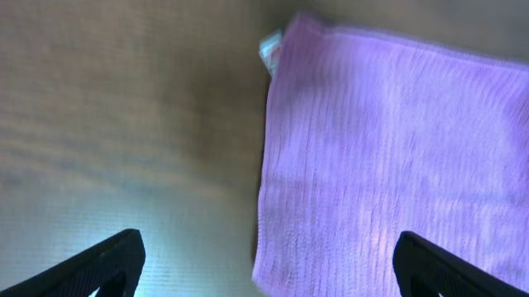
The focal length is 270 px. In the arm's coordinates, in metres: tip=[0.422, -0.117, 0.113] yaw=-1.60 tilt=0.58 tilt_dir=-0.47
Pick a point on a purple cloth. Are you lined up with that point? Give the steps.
Purple cloth: at (397, 140)
Where the gripper would land: (223, 200)
Gap right in the image ≈ 0.163 m
Gap up in the image ≈ 0.053 m
Image right, in the arm's axes = (cos(yaw), sin(yaw)) = (cos(-1.60), sin(-1.60)) = (-0.029, -1.000)
Image up, in the arm's axes = (-sin(yaw), cos(yaw)) = (1.000, -0.029)
Move = gap right × image right + gap up × image up = 0.163 × (-0.029, -1.000) + 0.053 × (1.000, -0.029) = (0.048, -0.165) m
Goal = tip + move = (0.422, -0.117) + (0.048, -0.165) = (0.470, -0.282) m
Distance to move = √(0.048² + (-0.165)²) = 0.172 m
Lined up (within 0.02 m)? 0.172 ≥ 0.02, so no
